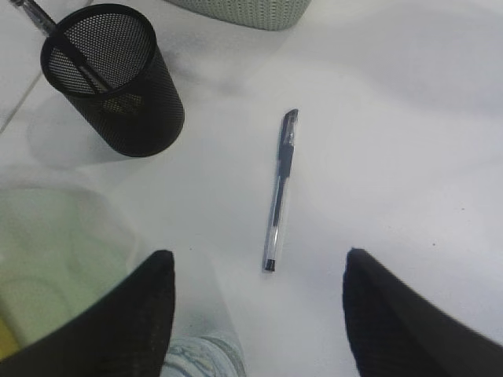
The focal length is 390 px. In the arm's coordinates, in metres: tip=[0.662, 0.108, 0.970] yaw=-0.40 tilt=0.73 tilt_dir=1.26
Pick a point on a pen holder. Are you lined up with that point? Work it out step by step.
Pen holder: at (114, 78)
Going straight down, the gripper lands at: (274, 305)
Gap right in the picture ≈ -0.142 m
Gap up in the picture ≈ 0.191 m
Picture right, in the arm's axes = (cos(yaw), sin(yaw)) = (cos(-0.40), sin(-0.40)) = (0.921, -0.389)
Picture up, in the arm's axes = (-sin(yaw), cos(yaw)) = (0.389, 0.921)
Move = gap right × picture right + gap up × picture up = -0.142 × (0.921, -0.389) + 0.191 × (0.389, 0.921) = (-0.056, 0.231) m
Goal = tip + move = (0.662, 0.108) + (-0.056, 0.231) = (0.606, 0.339) m
Length of the move = √((-0.056)² + 0.231²) = 0.238 m
Lined up (within 0.02 m)? 0.238 ≥ 0.02, so no
